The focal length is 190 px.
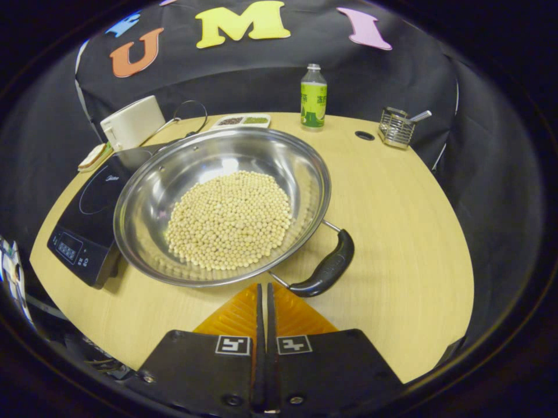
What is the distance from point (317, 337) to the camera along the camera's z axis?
65 mm

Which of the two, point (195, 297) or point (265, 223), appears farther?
point (265, 223)

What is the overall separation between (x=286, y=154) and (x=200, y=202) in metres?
0.149

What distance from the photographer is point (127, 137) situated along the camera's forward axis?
1.274 ft

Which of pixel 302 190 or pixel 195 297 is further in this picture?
pixel 302 190

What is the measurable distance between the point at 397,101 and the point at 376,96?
0.319ft

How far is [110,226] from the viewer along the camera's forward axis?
0.184m

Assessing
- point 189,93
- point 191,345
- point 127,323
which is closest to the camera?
point 191,345

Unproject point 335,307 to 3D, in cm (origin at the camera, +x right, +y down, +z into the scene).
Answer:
(6.3, 11.9, 16.8)

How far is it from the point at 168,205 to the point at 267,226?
0.523 feet

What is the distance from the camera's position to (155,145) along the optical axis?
1.116 ft

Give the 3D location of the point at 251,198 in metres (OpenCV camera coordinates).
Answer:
(-0.038, -0.016, 0.256)

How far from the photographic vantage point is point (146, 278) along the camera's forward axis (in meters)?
0.186

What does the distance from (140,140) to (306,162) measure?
0.559m

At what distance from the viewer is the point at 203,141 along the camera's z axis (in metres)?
0.278

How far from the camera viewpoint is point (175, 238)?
0.215 m

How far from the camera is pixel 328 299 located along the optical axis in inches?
6.90

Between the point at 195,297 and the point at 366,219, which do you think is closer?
the point at 195,297

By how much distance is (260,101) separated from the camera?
0.622 m

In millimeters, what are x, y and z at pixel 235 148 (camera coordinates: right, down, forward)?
(-71, -115, 289)

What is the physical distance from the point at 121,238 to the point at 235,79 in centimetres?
72.2

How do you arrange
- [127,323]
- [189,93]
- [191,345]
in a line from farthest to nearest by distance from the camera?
[189,93] > [127,323] > [191,345]

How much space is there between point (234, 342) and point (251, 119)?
56.7cm
